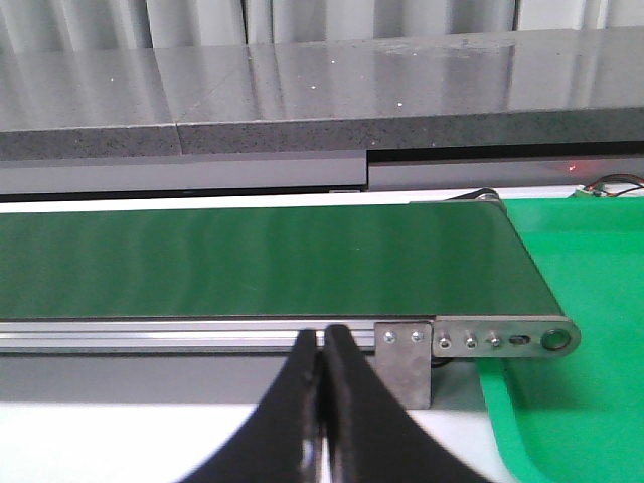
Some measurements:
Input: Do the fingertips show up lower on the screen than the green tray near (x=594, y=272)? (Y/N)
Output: Y.
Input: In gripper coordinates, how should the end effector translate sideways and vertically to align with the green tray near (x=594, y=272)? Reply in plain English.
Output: The gripper should go 0.234 m right and 0.116 m down.
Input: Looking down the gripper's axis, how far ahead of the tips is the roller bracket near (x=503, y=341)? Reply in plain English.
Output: 0.148 m more.
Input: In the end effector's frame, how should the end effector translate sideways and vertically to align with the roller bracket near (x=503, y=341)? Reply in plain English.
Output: It's 0.102 m right and 0.089 m down.
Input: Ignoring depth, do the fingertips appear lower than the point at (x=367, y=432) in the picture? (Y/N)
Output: N.
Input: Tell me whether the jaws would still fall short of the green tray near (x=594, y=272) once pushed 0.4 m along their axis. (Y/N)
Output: N
